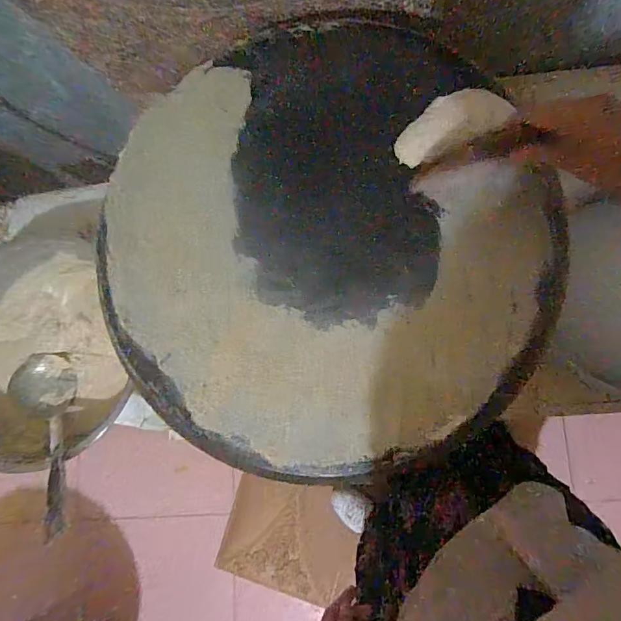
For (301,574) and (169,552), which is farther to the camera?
(169,552)

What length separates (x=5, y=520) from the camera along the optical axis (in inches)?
56.86

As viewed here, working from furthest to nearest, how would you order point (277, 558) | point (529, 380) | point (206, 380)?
point (277, 558) > point (206, 380) > point (529, 380)

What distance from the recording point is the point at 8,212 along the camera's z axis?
0.795 m

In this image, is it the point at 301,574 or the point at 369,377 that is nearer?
the point at 369,377

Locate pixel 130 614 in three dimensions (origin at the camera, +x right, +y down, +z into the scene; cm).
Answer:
(-50.8, 87.1, 135.1)

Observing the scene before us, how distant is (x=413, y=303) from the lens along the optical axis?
43.4cm

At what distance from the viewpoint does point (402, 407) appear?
43.3 centimetres

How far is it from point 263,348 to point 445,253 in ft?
0.733

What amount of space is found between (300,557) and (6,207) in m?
1.072

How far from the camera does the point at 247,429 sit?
0.461 m

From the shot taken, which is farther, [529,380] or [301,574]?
[301,574]

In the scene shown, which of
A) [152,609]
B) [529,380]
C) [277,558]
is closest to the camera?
[529,380]

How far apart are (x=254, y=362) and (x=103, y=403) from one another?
44.0 cm

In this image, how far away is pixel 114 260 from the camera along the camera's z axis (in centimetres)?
49.4

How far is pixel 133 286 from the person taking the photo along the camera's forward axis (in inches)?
19.21

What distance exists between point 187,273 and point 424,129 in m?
0.310

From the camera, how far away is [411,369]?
1.421 ft

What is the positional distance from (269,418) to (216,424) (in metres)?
0.057

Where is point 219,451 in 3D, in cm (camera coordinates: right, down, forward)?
(-9.3, 14.7, 46.8)

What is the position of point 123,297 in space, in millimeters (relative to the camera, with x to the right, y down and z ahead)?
(-206, -17, 489)

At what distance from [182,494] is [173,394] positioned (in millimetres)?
1107

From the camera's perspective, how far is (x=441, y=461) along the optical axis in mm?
424
